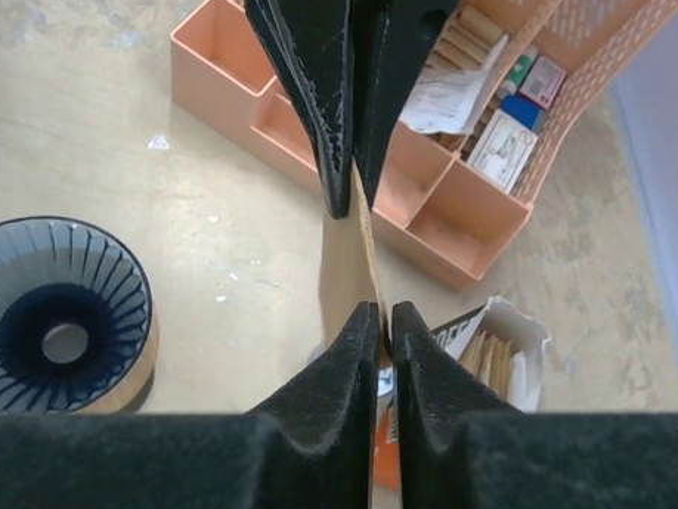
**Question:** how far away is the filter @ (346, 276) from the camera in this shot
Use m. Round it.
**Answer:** 0.17

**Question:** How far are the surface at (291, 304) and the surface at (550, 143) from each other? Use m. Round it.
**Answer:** 0.30

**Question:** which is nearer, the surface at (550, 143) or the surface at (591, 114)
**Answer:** surface at (550, 143)

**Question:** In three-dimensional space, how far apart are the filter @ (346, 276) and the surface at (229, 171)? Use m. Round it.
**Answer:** 0.39

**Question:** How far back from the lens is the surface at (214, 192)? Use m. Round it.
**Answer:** 0.53

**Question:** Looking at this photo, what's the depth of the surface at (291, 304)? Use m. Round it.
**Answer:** 0.51

